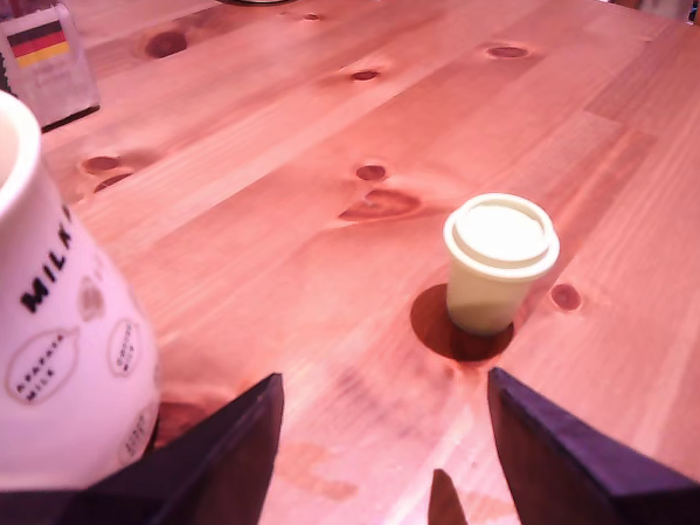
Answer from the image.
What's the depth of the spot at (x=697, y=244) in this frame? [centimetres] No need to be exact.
23 cm
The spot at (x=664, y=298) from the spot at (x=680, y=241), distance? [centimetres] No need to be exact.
4 cm
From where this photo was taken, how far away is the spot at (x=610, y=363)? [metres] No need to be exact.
0.18 m
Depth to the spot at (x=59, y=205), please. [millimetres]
112 mm
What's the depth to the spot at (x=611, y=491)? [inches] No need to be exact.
3 in
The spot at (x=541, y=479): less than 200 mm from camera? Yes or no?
Yes
